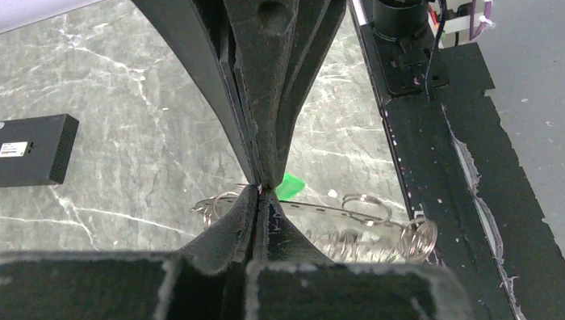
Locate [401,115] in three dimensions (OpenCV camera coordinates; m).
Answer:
(0.138, -0.051, 0.405)

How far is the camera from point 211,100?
0.111 m

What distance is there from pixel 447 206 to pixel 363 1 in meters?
0.292

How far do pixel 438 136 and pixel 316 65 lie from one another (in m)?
0.297

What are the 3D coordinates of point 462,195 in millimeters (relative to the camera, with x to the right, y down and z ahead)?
(185, 36, 360)

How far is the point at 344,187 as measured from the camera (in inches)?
15.45

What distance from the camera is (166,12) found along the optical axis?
0.085m

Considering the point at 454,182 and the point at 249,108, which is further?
the point at 454,182

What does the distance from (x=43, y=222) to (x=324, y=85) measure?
16.57 inches

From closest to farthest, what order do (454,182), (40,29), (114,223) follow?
(454,182) → (114,223) → (40,29)

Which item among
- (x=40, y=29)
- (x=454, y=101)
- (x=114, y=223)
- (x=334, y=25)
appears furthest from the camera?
(x=40, y=29)

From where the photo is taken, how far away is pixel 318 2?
4.47 inches

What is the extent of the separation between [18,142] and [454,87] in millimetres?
594

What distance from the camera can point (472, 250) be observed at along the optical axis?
0.341 meters

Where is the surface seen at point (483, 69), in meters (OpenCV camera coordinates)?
(0.232, -0.104, 0.401)

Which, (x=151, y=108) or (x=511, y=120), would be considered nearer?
(x=511, y=120)

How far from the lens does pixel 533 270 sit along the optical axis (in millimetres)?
322

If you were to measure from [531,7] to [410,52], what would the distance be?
0.155m

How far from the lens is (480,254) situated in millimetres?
338

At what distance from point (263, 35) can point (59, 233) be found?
485 mm

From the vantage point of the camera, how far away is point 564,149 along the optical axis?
353mm

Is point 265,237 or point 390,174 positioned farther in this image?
point 390,174

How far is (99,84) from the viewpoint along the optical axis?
1.753ft
